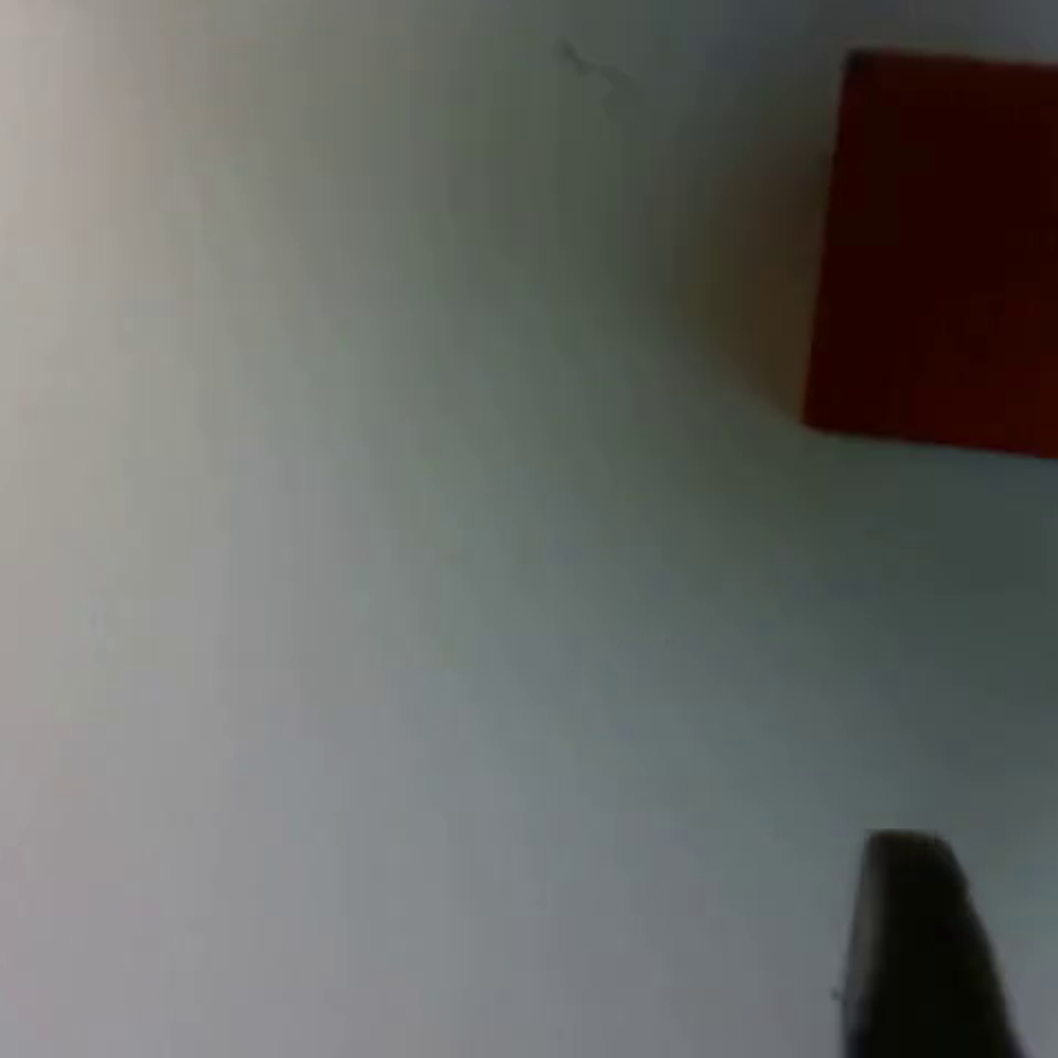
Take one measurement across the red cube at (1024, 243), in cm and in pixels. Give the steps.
Physical span ≈ 4.8 cm
Edges: (1000, 448), (1045, 68)
Apparent span = sqrt((1045 - 1000)^2 + (448 - 68)^2) = 383 px
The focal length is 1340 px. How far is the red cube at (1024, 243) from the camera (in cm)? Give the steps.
Depth = focal length * physical span / apparent span = 1340 * 4.8 / 383 = 16.8 cm
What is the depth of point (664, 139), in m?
0.225
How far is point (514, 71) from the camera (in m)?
0.228
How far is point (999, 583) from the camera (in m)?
0.225
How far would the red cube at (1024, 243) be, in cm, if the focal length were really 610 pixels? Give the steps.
Depth = focal length * physical span / apparent span = 610 * 4.8 / 383 = 7.6 cm
